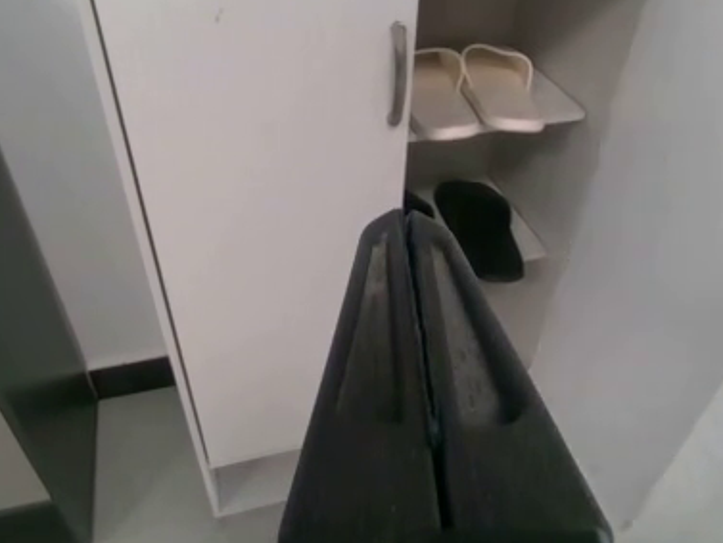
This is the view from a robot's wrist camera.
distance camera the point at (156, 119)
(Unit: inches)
19.8 inches.
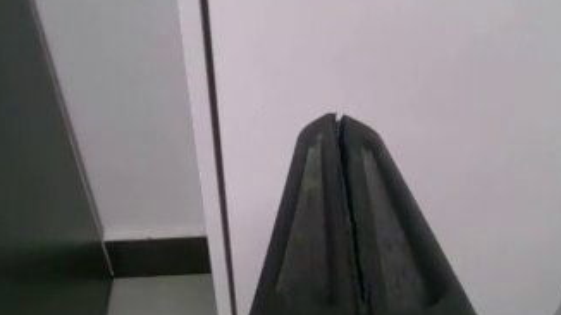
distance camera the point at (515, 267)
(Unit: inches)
15.3 inches.
